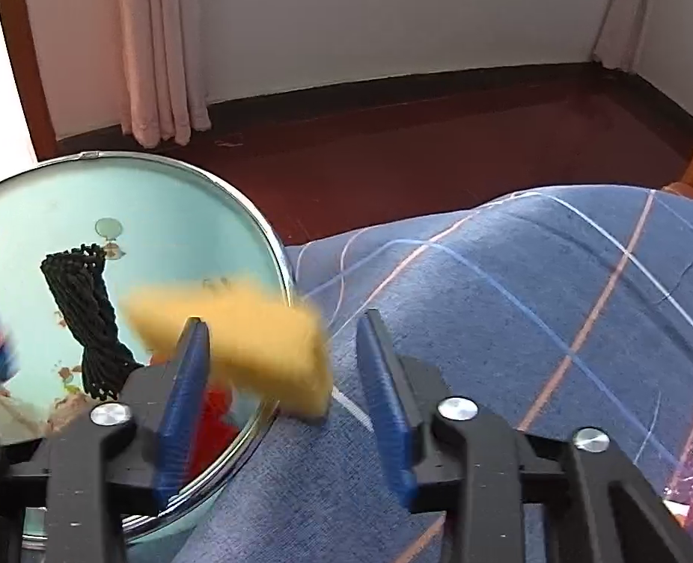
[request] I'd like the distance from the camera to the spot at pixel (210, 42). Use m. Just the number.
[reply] 1.018
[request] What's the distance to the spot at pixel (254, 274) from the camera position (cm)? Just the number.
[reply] 23.4
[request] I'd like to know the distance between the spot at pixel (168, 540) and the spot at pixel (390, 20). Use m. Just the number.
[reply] 1.436
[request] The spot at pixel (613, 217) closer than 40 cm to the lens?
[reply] yes
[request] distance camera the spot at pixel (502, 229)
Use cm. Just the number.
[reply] 23.9
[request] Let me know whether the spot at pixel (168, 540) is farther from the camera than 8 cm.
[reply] yes
